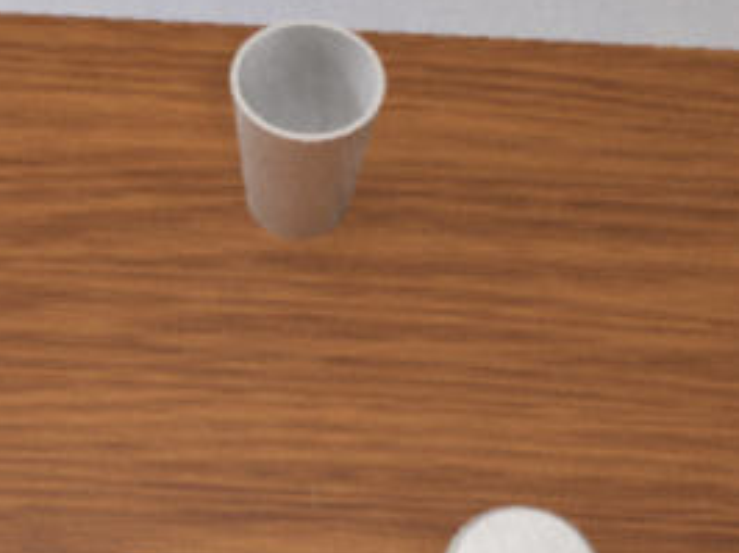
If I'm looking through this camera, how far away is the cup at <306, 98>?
approximately 47.2 inches

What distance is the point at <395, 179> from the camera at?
approximately 48.5 inches

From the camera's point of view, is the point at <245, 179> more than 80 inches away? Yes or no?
no

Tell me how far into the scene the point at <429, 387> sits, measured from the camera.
approximately 45.8 inches

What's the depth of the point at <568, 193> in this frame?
approximately 48.7 inches

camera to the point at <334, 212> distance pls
approximately 47.0 inches

